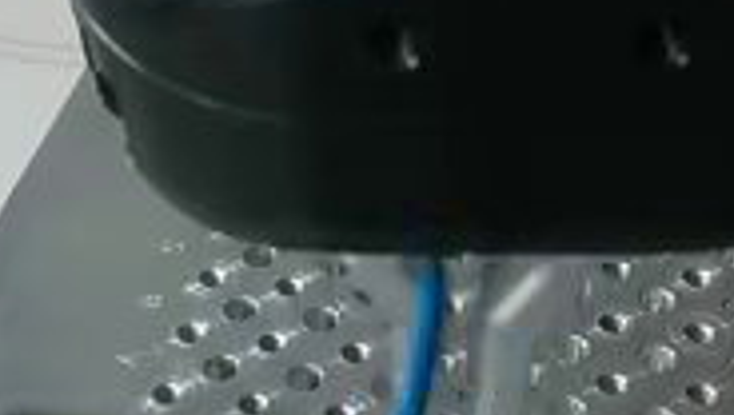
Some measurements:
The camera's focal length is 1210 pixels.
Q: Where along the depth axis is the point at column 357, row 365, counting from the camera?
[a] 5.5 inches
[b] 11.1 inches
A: b
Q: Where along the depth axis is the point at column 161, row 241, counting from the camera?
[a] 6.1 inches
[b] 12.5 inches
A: b
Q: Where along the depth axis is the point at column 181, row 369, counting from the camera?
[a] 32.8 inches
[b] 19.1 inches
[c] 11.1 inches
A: c
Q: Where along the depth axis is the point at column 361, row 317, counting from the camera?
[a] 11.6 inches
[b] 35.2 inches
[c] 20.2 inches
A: a
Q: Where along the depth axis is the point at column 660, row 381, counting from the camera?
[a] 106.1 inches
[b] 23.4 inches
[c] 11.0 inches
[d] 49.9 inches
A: c
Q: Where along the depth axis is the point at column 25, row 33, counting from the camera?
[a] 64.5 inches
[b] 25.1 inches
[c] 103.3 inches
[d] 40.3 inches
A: a
